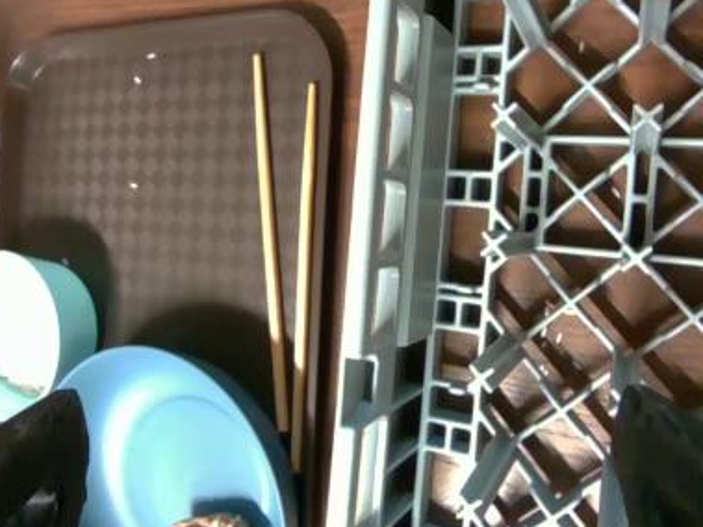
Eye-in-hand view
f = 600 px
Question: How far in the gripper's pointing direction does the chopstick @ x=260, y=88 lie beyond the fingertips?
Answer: roughly 12.2 inches

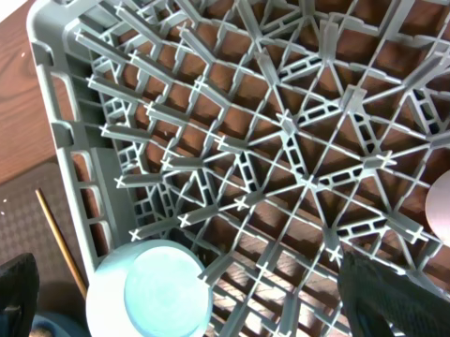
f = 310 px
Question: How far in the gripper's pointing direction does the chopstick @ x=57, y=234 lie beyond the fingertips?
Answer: roughly 10.7 inches

